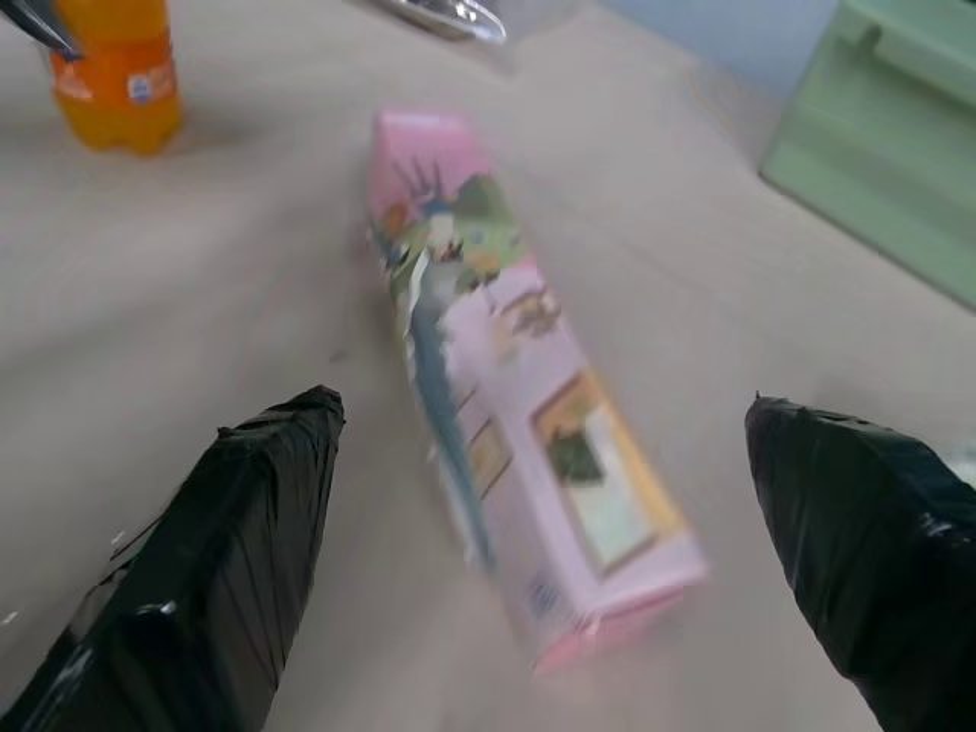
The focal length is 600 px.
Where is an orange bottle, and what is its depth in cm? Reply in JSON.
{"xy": [116, 95], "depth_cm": 29.0}
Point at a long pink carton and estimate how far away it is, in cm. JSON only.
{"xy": [560, 504], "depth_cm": 18.3}
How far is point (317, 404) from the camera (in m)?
0.094
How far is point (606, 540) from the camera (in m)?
0.178
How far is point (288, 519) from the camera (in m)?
0.077
